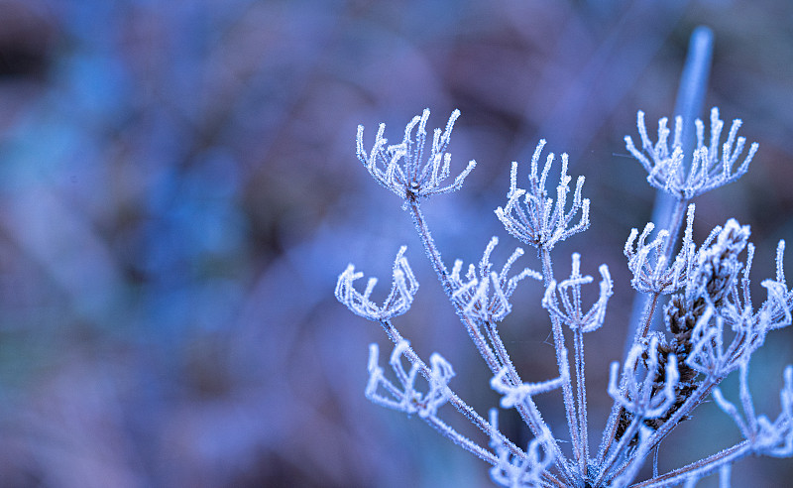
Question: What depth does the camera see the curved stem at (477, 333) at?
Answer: 9.2 centimeters

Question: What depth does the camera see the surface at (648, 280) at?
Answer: 9.2 centimeters

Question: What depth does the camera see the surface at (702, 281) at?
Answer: 8.0 centimeters

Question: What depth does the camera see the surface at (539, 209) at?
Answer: 9.4 centimeters

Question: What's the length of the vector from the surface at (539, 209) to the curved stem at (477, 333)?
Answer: 1.7 centimeters

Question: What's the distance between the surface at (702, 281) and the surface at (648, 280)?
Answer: 1.2 centimeters

